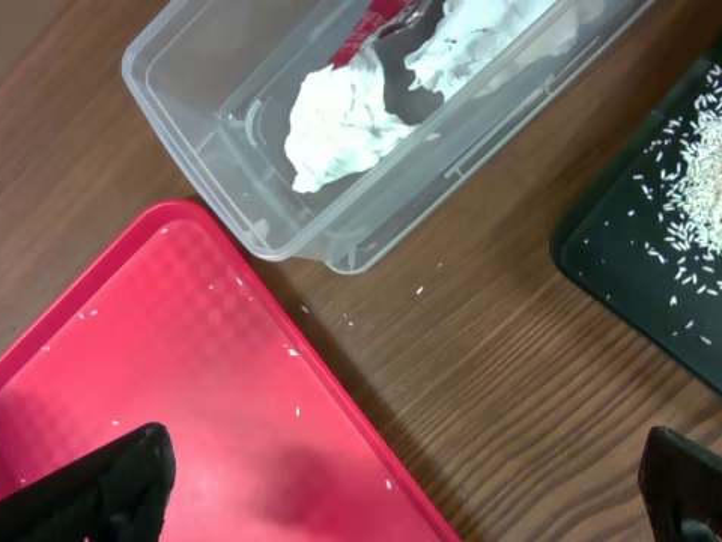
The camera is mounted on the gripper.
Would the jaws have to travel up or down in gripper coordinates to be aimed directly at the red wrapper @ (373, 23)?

up

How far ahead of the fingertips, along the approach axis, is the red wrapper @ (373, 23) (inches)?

11.7 in

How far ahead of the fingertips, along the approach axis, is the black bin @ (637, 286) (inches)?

8.5 in

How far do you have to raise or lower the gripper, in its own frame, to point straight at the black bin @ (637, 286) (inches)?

2.8 in down

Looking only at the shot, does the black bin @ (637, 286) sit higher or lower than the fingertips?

higher

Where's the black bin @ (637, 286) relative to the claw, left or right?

right

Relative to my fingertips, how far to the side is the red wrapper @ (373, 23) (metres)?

0.024 m left

